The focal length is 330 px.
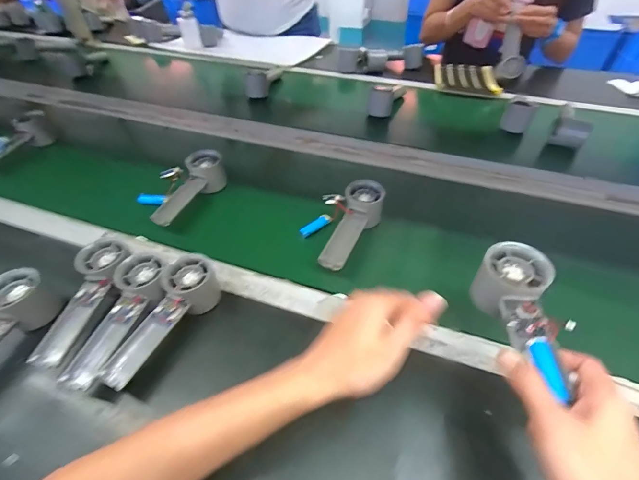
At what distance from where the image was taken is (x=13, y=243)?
49.1cm

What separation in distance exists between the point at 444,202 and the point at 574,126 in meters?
0.290

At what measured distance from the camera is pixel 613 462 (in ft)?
0.637

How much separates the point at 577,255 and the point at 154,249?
0.693 m

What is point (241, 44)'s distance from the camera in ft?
3.905

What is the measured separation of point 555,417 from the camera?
0.220 meters

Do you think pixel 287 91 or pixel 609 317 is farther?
pixel 287 91

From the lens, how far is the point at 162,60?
1.124 meters

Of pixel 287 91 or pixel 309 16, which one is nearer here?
pixel 287 91

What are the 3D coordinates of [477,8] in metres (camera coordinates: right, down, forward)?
(0.413, -0.604, 0.853)

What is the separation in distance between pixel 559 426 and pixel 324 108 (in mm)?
936

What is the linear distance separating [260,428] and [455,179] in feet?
1.782

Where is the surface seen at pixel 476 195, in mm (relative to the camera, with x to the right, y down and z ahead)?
(301, -86, 624)

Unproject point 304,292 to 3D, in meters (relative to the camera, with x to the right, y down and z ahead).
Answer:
(-0.019, 0.068, 0.423)

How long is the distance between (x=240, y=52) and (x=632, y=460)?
1402 mm

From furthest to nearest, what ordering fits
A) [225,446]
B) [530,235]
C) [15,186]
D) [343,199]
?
1. [15,186]
2. [530,235]
3. [343,199]
4. [225,446]

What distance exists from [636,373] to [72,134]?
1157 millimetres

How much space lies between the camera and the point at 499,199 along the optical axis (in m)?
0.613

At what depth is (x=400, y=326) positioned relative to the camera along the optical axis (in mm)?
272

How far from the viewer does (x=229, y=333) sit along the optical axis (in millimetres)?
400

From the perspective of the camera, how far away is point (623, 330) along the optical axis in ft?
1.671

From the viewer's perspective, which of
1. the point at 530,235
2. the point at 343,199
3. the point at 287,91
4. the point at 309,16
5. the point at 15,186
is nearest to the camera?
the point at 343,199
